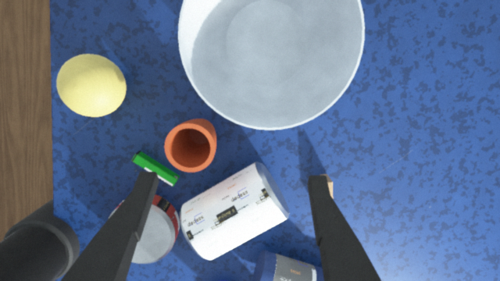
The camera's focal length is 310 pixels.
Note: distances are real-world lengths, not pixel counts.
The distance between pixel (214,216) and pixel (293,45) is 8 in.
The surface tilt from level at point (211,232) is 9°.
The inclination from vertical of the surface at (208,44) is 36°.
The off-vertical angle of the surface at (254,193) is 59°.
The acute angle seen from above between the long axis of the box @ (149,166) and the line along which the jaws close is 34°.
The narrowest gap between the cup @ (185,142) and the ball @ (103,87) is 3 in.
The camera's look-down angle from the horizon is 76°.
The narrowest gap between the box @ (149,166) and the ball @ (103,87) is 2 in.
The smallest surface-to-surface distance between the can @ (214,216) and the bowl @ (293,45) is 2 in.
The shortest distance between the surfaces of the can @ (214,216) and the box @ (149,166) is 1 in.
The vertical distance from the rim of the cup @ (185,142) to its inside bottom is 3 in.
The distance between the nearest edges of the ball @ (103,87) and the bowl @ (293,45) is 3 in.
